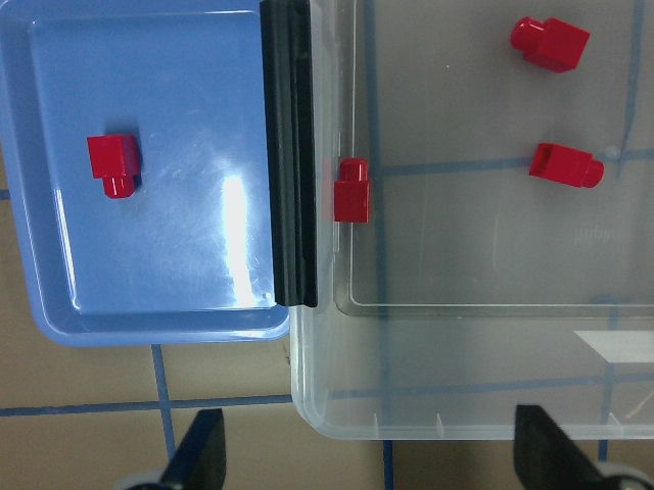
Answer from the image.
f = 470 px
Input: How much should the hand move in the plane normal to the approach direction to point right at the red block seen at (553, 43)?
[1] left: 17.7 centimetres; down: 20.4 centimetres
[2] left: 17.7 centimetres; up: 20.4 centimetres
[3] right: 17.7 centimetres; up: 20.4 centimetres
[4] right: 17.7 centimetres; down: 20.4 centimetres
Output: 3
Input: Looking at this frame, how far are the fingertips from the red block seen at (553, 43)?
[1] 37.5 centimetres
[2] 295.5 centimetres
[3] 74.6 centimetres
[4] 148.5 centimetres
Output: 1
